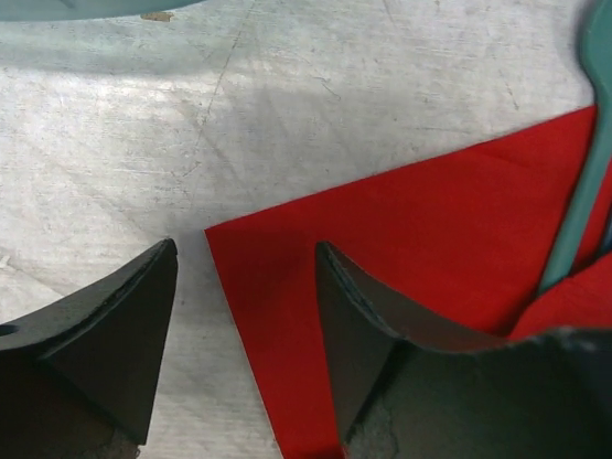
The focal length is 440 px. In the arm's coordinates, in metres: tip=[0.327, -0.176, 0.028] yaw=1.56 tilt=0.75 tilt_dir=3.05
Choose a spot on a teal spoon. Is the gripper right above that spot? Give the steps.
Teal spoon: at (598, 45)
Going straight down, the gripper lands at: (245, 240)
Offset right in the image ≈ 0.121 m
Offset up in the image ≈ 0.070 m
Image right, in the arm's axes = (cos(yaw), sin(yaw)) = (cos(1.56), sin(1.56)) = (0.011, 1.000)
Image up, in the arm's axes = (-sin(yaw), cos(yaw)) = (-1.000, 0.011)
Move = offset right * image right + offset up * image up = 0.121 * (0.011, 1.000) + 0.070 * (-1.000, 0.011) = (-0.069, 0.122) m
Goal = tip + move = (0.327, -0.176) + (-0.069, 0.122) = (0.258, -0.054) m
Distance to move = sqrt((-0.069)^2 + 0.122^2) = 0.140 m
Lined up (within 0.02 m)? 0.140 >= 0.02, so no
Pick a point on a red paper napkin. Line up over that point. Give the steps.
Red paper napkin: at (455, 230)
Going straight down, the gripper lands at: (245, 240)
Offset right in the image ≈ 0.080 m
Offset up in the image ≈ 0.004 m
Image right, in the arm's axes = (cos(yaw), sin(yaw)) = (cos(1.56), sin(1.56)) = (0.011, 1.000)
Image up, in the arm's axes = (-sin(yaw), cos(yaw)) = (-1.000, 0.011)
Move = offset right * image right + offset up * image up = 0.080 * (0.011, 1.000) + 0.004 * (-1.000, 0.011) = (-0.003, 0.080) m
Goal = tip + move = (0.327, -0.176) + (-0.003, 0.080) = (0.324, -0.096) m
Distance to move = sqrt((-0.003)^2 + 0.080^2) = 0.080 m
Lined up before the move (within 0.02 m)? 0.080 >= 0.02, so no
